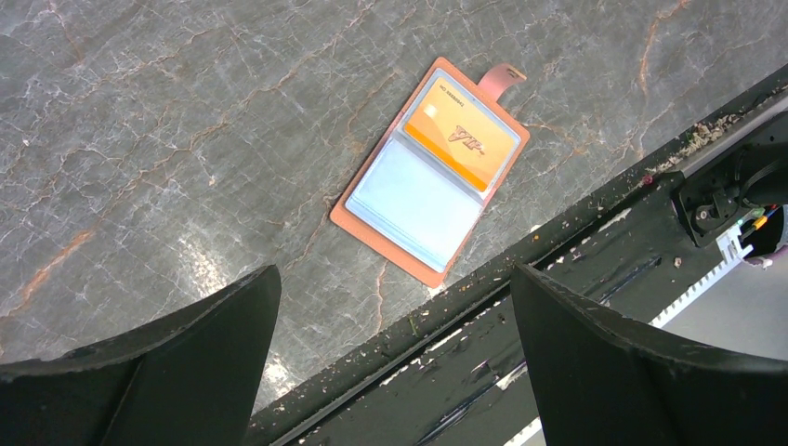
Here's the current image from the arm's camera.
Should I tell someone to clear more table space for the tan credit card at (455, 130) than for the card holder at (414, 200)? no
Lit by the same flash from equal distance, which of the card holder at (414, 200) or the tan credit card at (455, 130) would block less of the light? the tan credit card
